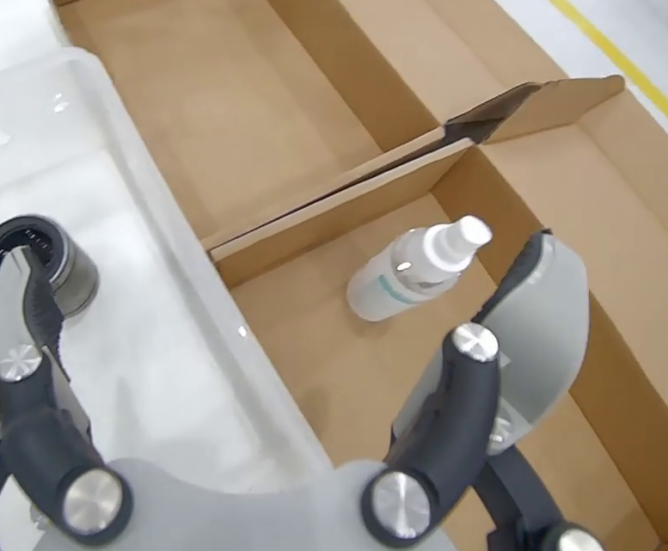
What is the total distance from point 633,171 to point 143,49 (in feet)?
1.591

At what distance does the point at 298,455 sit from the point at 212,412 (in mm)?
102

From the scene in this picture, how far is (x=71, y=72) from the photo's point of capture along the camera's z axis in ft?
0.733

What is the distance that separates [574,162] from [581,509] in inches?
10.68

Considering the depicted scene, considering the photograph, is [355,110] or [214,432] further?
[355,110]

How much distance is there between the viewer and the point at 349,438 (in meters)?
0.292

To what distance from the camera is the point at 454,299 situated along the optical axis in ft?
1.113

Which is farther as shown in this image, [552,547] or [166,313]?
[166,313]

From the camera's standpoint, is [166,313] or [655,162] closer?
[166,313]

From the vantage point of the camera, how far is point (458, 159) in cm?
32.2

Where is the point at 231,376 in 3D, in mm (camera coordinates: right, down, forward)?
(-71, 69, 282)

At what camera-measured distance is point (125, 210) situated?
0.960 ft

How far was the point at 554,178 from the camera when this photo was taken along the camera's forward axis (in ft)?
1.120

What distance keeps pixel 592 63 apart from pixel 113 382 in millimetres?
1776

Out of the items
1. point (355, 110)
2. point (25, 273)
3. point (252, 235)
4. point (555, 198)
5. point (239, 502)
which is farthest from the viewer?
point (355, 110)

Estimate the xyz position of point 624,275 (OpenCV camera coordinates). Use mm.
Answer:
(211, 0, 327)

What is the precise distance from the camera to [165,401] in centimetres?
27.0

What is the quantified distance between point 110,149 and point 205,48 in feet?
0.446

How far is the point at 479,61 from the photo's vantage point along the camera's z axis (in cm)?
44.5

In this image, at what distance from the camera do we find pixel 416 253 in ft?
0.729

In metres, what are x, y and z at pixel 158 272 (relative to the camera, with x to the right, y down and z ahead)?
(-0.130, -0.001, 0.288)

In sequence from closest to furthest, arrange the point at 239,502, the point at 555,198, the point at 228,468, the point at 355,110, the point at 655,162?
the point at 239,502
the point at 228,468
the point at 555,198
the point at 355,110
the point at 655,162

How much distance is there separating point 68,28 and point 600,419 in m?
0.546
